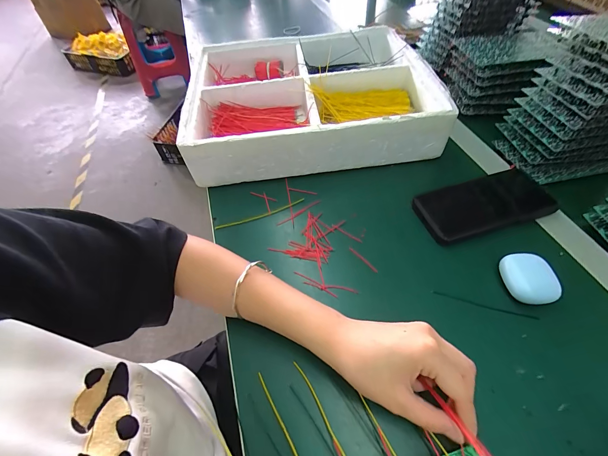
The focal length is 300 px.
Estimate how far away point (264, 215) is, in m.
0.404
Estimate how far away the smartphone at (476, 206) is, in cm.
37.9
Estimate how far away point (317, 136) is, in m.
0.471
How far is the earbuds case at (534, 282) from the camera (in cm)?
31.2
